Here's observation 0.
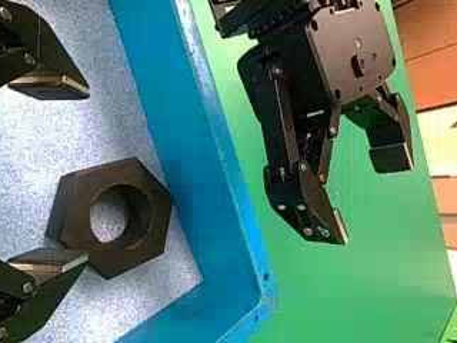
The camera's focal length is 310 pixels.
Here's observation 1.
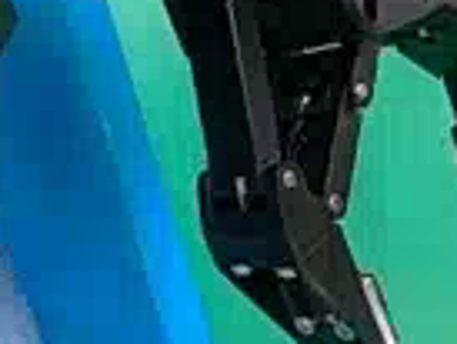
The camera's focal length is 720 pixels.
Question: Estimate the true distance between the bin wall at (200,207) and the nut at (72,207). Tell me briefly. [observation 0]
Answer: 11.3 cm or so.

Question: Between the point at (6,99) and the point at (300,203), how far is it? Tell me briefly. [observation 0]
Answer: About 23.6 cm.

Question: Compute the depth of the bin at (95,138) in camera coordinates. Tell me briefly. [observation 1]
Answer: Somewhere near 25.9 cm.

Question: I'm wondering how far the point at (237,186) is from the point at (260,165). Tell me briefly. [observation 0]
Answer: Roughly 16.1 cm in a straight line.

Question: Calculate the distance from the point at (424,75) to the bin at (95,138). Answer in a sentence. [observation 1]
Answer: That's roughly 40.6 cm.

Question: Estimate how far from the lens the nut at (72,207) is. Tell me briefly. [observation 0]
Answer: About 23.1 cm.

